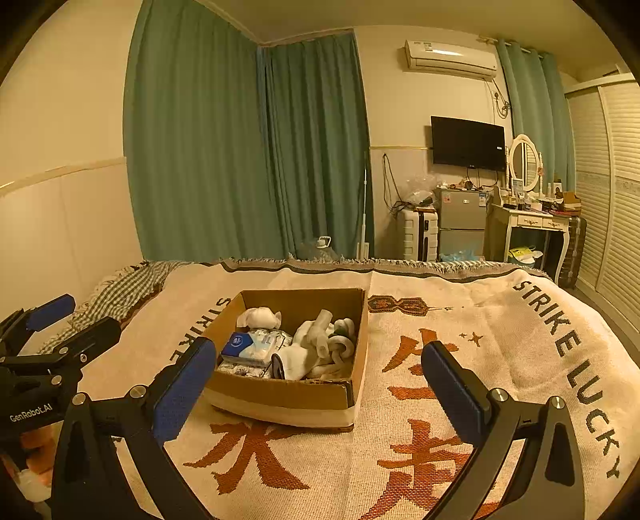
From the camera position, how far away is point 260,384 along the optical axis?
23.1cm

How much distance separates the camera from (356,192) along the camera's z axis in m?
2.166

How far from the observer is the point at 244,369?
1.020 feet

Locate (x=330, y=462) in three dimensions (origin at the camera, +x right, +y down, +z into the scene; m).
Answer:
(0.013, 0.220, 0.215)

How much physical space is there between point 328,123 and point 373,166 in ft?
1.883

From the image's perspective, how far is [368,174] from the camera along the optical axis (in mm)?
2044

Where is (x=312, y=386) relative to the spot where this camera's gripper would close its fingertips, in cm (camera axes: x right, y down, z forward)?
(-0.7, 7.8, 9.0)

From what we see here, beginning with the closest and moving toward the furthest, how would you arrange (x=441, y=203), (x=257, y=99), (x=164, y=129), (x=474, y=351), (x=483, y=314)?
(x=474, y=351) → (x=483, y=314) → (x=164, y=129) → (x=441, y=203) → (x=257, y=99)

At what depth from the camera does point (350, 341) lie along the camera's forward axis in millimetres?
320

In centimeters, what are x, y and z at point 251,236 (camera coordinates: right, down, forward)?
(-52.7, -24.7, 187.7)

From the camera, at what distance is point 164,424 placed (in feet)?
0.192

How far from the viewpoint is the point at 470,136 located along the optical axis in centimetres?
159.8

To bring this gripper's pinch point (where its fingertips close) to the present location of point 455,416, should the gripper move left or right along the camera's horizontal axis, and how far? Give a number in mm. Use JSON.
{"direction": "right", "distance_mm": 52}

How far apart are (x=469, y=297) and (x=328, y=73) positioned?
2.313m

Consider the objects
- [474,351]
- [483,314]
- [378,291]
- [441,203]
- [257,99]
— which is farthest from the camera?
[257,99]

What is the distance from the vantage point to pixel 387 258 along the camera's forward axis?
2239 mm

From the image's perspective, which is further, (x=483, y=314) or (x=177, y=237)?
(x=177, y=237)

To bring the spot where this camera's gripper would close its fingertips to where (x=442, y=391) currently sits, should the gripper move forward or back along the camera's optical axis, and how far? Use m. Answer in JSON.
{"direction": "back", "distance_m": 0.045}

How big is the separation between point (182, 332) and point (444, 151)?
217.8 cm

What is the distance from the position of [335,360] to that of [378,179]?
6.550 ft

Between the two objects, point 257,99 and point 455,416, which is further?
point 257,99

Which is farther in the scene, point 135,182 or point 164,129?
point 164,129

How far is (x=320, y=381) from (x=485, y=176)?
2.294m

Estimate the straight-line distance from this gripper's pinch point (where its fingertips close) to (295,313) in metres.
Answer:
0.285

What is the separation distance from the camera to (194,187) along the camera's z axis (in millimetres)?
1228

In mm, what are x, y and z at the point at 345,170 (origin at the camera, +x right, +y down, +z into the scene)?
(248, -892, 2119)

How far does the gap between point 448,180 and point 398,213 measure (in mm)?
573
